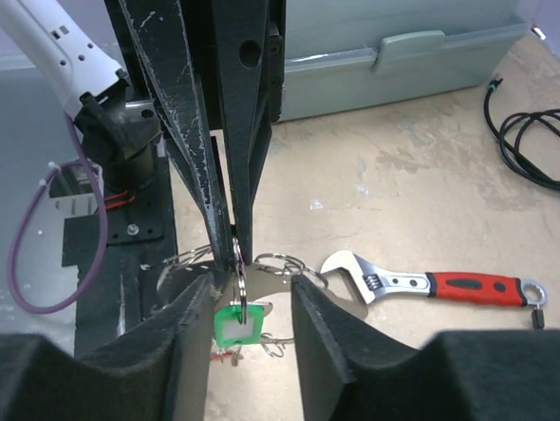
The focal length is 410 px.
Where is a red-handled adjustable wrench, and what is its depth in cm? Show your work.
Position in the image: (470, 287)
Opposite edges: (320, 271), (540, 306)
Apparent size = sqrt((540 - 320)^2 + (306 - 271)^2) = 223 px
True size ≈ 25.0 cm
Depth = focal length * true size / apparent size = 410 * 25.0 / 223 = 46.0 cm
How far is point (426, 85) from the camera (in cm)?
62.9
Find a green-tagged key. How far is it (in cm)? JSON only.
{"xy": [234, 333], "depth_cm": 18.2}
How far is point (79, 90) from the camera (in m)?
0.40
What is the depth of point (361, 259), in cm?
47.3
